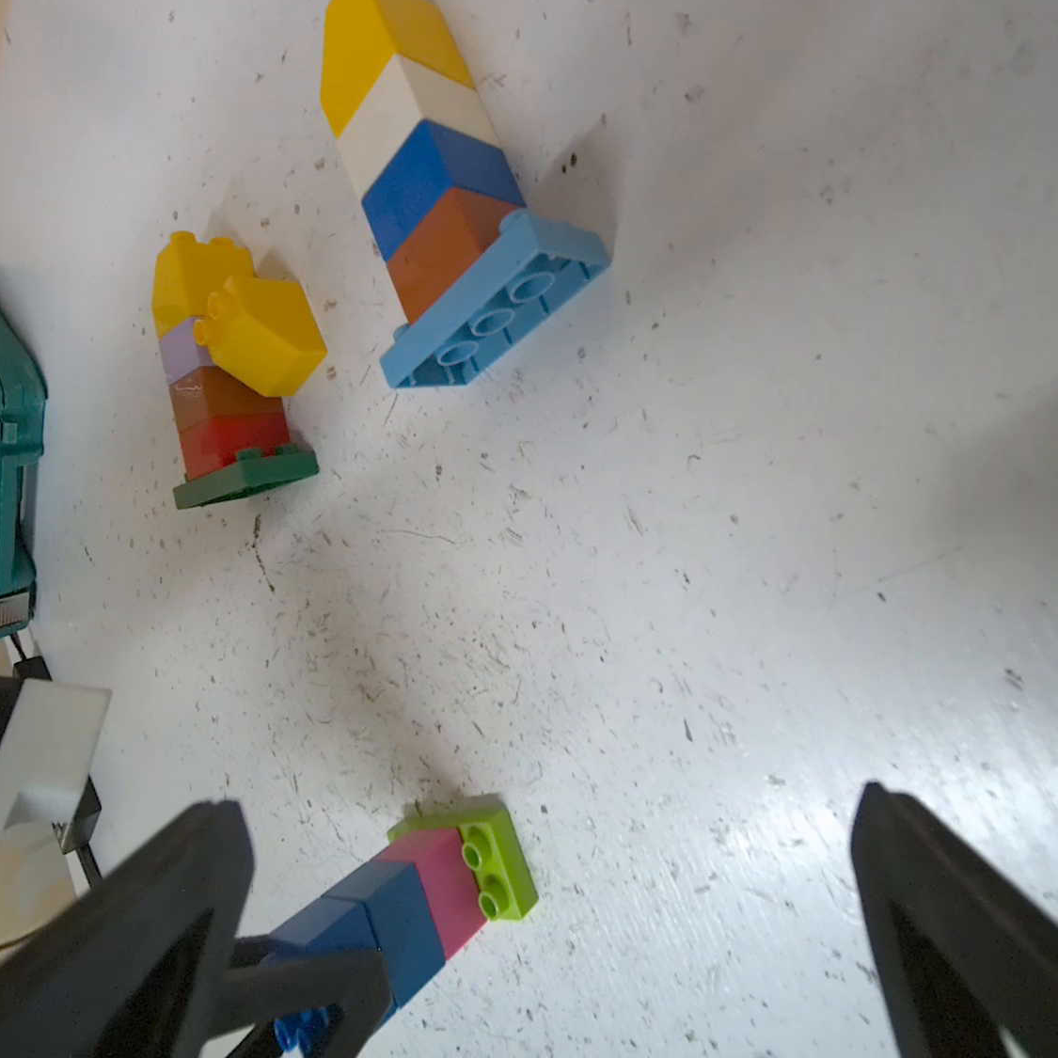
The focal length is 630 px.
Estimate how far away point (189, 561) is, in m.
0.347
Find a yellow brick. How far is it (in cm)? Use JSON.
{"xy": [383, 21], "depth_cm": 16.7}
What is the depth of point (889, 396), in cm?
13.7
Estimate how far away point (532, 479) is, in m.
0.197
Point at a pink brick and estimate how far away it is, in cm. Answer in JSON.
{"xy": [426, 848], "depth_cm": 21.2}
